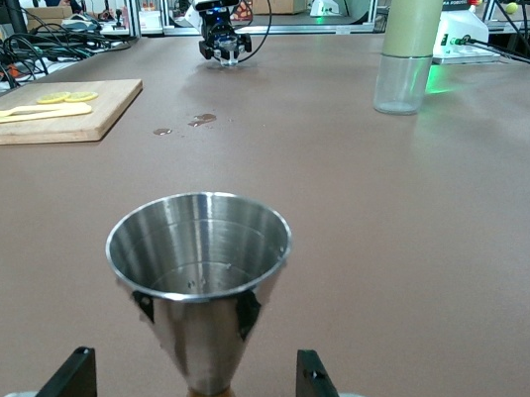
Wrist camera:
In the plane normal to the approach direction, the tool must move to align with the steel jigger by 0 inches to the right and 2 inches up.
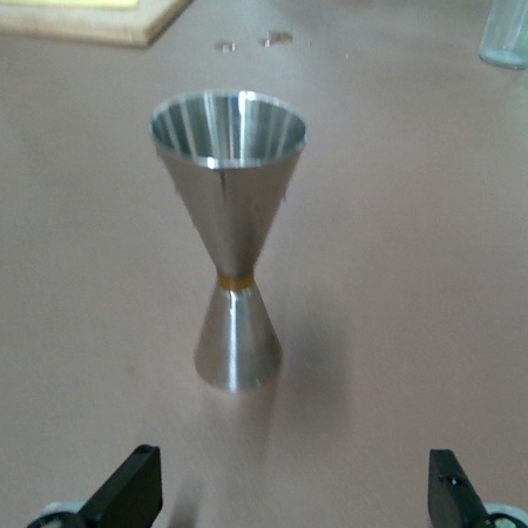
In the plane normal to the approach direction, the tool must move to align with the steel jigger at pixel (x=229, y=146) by 1 inch to the left and 4 inches up.
